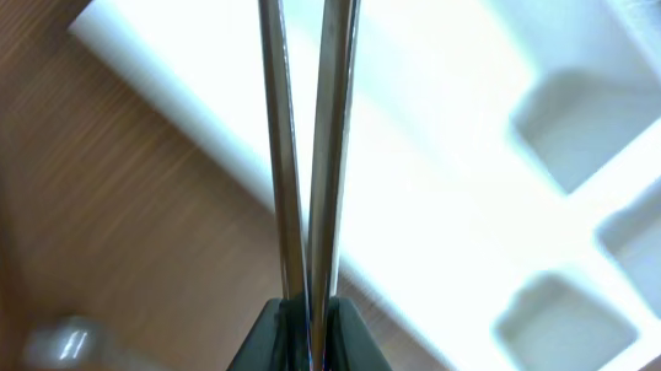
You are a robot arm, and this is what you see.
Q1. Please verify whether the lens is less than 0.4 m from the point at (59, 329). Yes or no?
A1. yes

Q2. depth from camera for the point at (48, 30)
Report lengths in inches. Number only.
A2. 8.0

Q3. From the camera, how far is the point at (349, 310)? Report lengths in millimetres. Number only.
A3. 85

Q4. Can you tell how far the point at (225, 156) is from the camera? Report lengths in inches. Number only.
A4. 9.2

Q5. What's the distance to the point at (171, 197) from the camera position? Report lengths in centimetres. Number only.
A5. 23.6

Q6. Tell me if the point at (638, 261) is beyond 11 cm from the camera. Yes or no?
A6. yes

